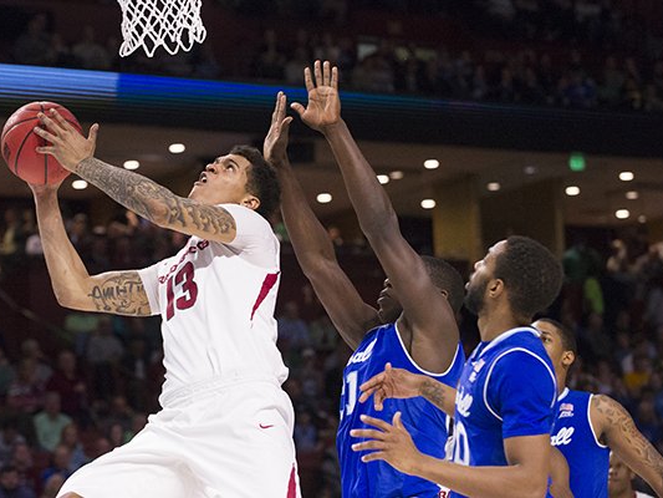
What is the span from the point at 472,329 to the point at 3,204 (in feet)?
18.5

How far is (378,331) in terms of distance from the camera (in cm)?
805

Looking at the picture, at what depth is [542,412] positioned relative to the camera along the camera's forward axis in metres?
5.52

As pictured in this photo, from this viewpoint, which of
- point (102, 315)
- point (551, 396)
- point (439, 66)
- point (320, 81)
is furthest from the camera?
point (439, 66)

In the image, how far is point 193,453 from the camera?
6.88 m

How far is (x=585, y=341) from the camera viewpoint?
2539 centimetres

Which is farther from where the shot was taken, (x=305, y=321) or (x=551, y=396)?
(x=305, y=321)

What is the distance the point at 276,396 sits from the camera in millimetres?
7140

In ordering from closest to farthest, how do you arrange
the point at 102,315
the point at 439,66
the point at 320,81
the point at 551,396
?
the point at 551,396 < the point at 320,81 < the point at 102,315 < the point at 439,66

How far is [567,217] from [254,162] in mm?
25929

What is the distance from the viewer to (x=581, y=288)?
27.1 metres

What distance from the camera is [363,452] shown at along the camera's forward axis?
770cm

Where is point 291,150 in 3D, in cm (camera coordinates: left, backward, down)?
(47, -2668, -117)

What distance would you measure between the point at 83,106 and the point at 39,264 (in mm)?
1923

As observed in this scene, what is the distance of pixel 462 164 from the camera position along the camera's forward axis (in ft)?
97.8

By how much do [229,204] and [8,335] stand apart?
1400 cm

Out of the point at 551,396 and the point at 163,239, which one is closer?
the point at 551,396

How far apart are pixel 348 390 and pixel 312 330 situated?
50.9ft

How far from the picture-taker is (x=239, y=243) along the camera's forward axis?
7.33 m

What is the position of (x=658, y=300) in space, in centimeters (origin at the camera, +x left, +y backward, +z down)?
(-392, -2697, 62)

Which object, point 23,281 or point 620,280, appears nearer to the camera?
point 23,281

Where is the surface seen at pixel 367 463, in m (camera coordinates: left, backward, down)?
(-0.12, -7.65, 0.73)

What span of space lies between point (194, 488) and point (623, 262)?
2188cm
